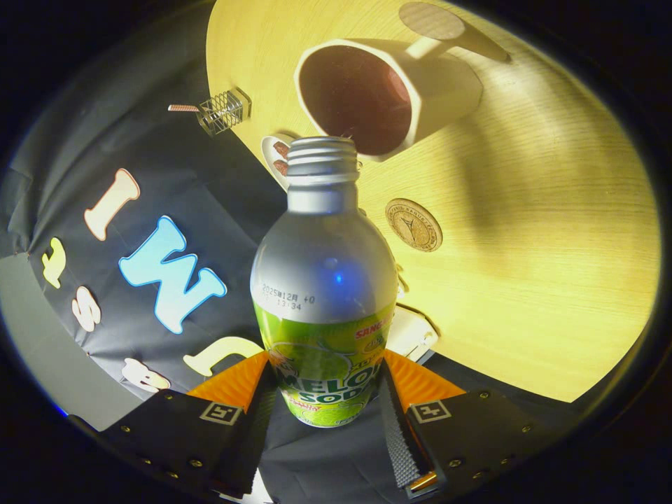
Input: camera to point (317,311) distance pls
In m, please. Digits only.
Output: 0.074
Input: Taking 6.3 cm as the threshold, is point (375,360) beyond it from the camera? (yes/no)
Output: Yes.
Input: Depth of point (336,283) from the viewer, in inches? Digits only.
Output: 2.9
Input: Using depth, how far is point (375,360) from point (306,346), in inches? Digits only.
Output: 1.6
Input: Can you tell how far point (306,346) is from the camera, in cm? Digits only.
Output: 8.1
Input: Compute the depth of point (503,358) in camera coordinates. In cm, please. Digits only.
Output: 35.1
